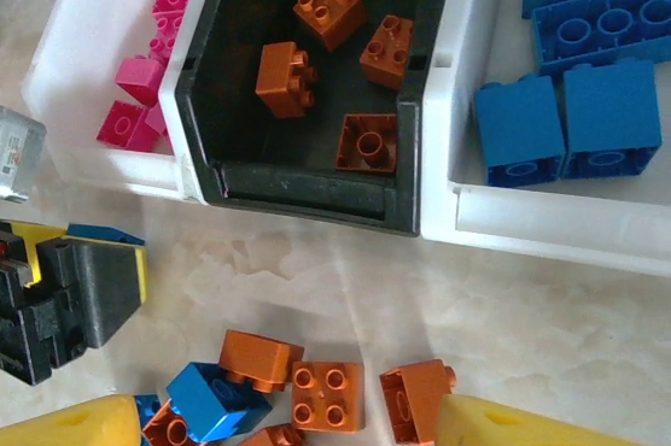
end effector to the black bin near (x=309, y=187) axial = 0.15 m
